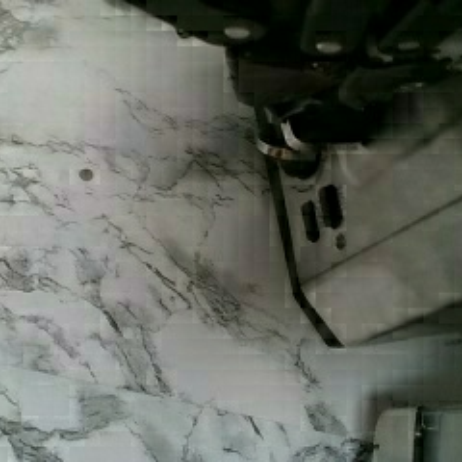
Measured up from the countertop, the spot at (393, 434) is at 47 millimetres.
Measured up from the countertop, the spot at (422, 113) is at 117 millimetres.
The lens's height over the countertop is 241 millimetres.
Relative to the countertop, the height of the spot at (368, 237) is 78 millimetres.
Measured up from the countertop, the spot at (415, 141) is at 111 millimetres.
